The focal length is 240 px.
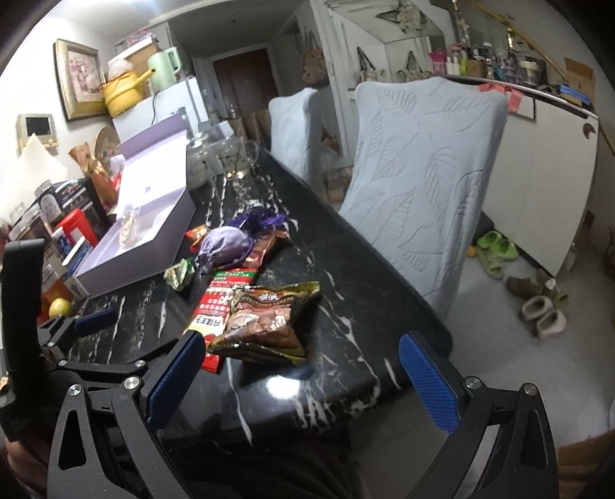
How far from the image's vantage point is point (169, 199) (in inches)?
18.28

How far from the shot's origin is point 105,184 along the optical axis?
1.551 ft

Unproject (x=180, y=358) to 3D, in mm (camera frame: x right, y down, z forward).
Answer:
(-52, 41, 86)

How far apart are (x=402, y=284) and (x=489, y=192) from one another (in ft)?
4.76

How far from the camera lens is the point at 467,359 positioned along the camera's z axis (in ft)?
2.47

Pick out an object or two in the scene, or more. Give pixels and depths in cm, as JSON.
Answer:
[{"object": "snack bag", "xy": [265, 322], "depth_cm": 16.8}, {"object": "red packet", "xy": [219, 303], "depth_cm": 23.6}]

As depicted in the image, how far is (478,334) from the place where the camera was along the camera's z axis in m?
0.81

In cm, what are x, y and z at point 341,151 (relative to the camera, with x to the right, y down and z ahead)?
(36.5, -103.9, 203.0)

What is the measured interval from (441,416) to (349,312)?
0.481 ft

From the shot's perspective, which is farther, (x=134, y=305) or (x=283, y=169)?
(x=283, y=169)

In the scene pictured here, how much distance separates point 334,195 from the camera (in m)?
1.83

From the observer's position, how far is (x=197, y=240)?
1.041ft

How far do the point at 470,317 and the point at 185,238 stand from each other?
1.16m

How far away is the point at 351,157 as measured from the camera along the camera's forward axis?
2.02 meters

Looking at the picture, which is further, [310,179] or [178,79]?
[178,79]

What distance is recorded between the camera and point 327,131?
226.7cm

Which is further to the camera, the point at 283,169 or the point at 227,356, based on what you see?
the point at 283,169

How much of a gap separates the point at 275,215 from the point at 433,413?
0.35m
